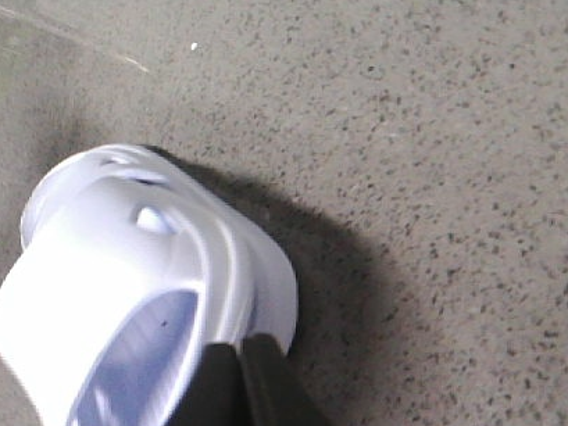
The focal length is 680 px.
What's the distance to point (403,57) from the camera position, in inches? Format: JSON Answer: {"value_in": 10.7}
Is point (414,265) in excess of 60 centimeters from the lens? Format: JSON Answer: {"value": false}
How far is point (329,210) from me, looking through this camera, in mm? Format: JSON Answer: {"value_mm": 281}
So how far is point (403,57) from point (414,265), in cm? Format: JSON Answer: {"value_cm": 8.5}
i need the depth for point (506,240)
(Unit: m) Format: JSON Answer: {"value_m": 0.219}
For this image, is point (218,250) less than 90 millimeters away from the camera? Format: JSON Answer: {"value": false}
